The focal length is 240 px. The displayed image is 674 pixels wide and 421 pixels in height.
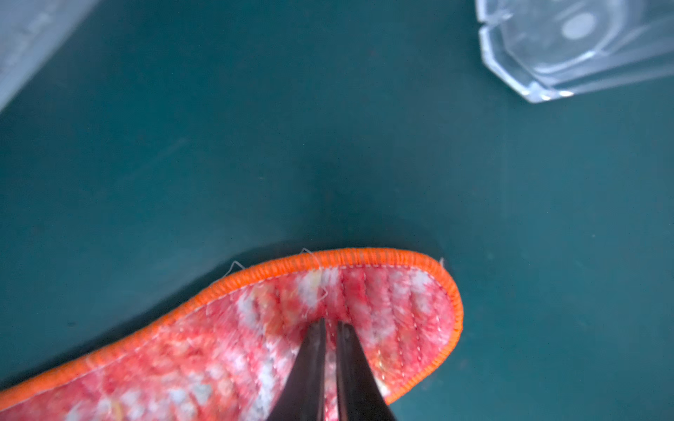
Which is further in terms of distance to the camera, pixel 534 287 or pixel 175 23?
pixel 534 287

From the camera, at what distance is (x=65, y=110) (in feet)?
0.272

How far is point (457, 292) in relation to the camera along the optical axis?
0.098 m

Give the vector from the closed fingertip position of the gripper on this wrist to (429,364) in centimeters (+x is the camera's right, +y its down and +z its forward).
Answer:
(4.0, 1.2, 0.4)

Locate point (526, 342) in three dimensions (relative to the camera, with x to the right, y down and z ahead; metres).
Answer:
(0.089, 0.060, 0.109)

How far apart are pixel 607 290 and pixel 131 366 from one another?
0.204 m

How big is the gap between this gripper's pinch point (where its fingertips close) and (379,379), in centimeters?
2.5

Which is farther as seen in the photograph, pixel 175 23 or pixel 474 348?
pixel 474 348

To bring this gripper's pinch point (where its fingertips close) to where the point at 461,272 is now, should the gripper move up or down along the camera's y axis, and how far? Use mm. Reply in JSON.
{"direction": "up", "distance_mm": 23}

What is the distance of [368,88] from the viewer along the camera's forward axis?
90 mm

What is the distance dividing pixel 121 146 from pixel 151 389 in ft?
0.282

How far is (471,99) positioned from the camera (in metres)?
0.093

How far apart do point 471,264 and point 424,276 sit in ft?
0.080

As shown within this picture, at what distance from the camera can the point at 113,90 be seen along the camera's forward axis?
0.272 feet

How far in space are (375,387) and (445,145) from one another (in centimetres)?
8.2

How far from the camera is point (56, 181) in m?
0.085

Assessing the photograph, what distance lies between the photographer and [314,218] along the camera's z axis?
94 mm

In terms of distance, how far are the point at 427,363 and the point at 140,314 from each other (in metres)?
0.118

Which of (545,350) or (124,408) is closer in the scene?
(124,408)

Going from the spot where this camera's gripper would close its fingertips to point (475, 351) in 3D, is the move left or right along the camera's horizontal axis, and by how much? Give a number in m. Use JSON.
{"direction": "right", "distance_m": 0.064}

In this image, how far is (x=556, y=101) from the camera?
0.095 meters

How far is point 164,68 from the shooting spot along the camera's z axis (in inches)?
3.29

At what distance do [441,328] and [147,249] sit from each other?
12.1 cm

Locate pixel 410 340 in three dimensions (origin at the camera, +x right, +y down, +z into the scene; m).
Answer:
(0.032, 0.053, 0.098)

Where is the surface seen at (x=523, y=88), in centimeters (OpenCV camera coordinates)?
(7.4, -4.3, 9.2)
